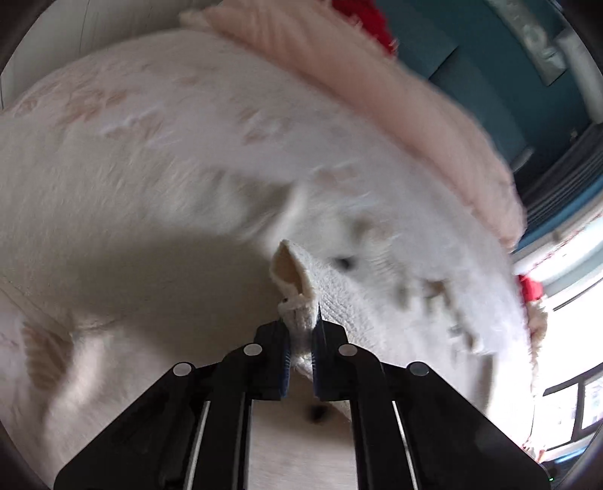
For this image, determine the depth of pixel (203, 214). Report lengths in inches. About 7 in.
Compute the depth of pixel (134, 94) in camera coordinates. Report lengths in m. About 0.19 m.
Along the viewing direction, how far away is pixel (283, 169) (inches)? About 10 in.
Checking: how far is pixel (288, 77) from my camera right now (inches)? About 16 in.
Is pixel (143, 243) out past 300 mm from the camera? No.
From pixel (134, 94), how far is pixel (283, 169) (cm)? About 22 cm.
